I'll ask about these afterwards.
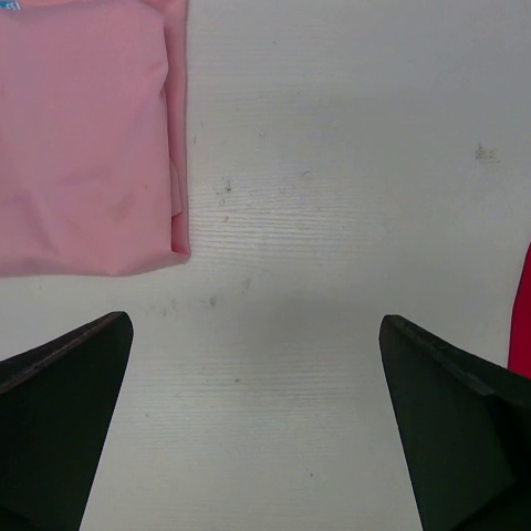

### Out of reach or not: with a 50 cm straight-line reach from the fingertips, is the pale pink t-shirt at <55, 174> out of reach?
nope

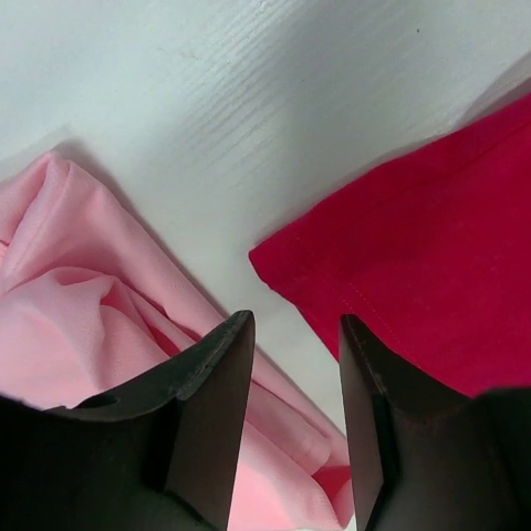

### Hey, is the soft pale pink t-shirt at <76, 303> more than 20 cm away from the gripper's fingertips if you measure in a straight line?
nope

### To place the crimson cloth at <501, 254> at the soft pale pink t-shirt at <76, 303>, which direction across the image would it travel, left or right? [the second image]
left

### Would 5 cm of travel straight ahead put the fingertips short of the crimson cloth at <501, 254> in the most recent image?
nope

